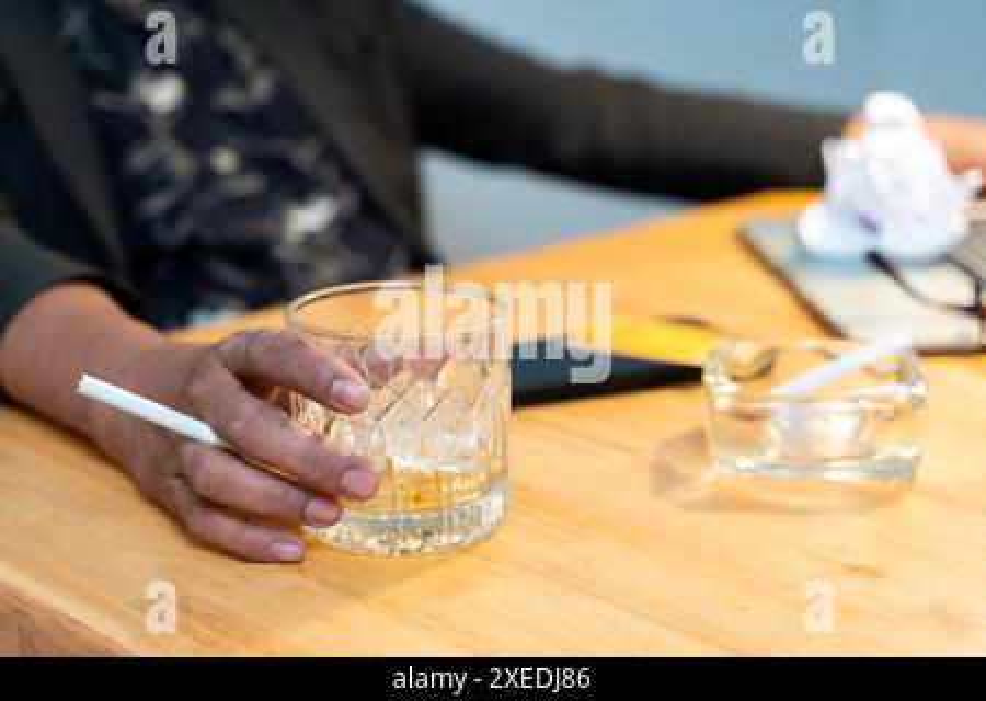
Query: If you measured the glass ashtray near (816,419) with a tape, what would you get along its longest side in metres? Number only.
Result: 0.099
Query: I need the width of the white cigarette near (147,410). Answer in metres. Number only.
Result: 0.009
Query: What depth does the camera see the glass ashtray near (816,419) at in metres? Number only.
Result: 1.007
